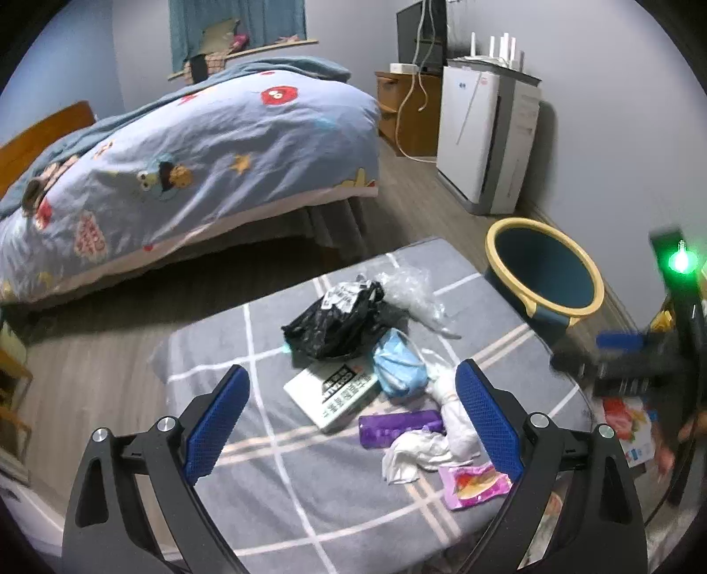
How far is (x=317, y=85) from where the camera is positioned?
457 mm

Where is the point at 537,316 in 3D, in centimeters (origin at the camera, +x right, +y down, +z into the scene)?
(27.2, 3.7, 33.7)

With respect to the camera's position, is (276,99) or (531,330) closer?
(531,330)

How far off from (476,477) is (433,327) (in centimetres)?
20.8

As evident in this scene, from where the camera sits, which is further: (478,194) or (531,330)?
(478,194)

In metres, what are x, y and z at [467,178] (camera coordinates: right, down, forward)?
(0.447, -0.447, 0.939)

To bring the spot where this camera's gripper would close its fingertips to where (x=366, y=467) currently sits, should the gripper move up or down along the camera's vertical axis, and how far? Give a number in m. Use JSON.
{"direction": "down", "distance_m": 0.149}

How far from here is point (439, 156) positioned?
3.684 ft

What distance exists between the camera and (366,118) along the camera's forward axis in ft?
1.486

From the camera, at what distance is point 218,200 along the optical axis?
497 mm

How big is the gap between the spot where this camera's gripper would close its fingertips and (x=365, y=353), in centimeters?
17.8

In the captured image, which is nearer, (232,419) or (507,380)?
(232,419)

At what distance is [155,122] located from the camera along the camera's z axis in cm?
44.4

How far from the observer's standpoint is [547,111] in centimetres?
64.9

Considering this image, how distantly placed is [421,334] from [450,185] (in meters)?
0.962

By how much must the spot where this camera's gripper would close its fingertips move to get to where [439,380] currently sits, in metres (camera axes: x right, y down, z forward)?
(0.093, 0.062, 0.144)

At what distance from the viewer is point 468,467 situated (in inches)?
8.57

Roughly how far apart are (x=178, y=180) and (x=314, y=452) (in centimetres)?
58.6

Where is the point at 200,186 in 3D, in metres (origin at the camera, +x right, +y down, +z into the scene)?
(-0.329, -0.226, 0.487)

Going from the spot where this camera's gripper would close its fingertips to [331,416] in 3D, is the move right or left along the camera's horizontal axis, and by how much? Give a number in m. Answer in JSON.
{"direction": "left", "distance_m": 0.023}

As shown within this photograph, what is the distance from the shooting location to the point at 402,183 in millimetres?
1155

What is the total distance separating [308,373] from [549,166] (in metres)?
1.079

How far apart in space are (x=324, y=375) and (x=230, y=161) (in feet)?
1.483

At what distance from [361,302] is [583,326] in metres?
0.742

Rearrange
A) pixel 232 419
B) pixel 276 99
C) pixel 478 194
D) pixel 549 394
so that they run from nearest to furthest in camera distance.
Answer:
pixel 232 419, pixel 549 394, pixel 276 99, pixel 478 194

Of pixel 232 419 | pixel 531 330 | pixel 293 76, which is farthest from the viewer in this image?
pixel 293 76

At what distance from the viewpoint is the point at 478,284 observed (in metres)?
0.405
